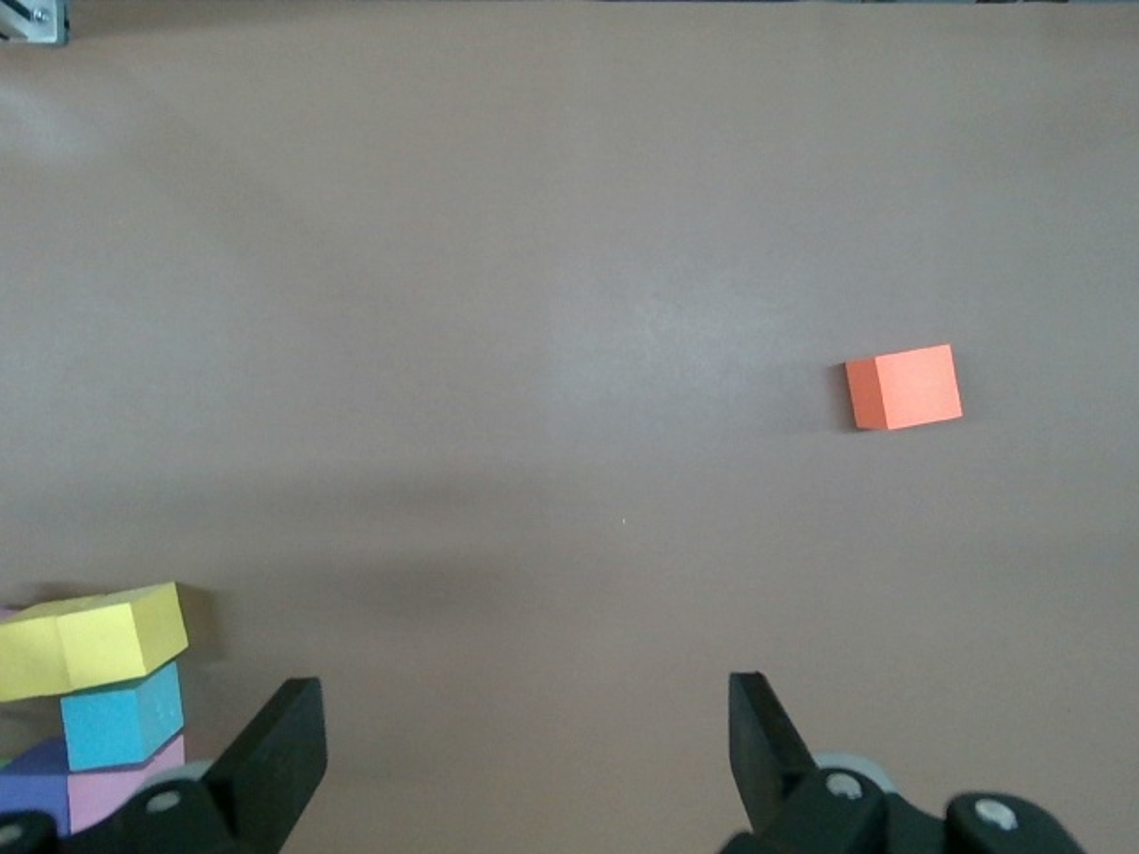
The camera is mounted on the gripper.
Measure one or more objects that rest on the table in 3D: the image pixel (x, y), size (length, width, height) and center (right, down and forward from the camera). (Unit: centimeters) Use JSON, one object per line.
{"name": "orange cube", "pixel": [899, 390], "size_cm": [7.2, 5.9, 5.7], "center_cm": [27.0, -3.1, 56.8]}

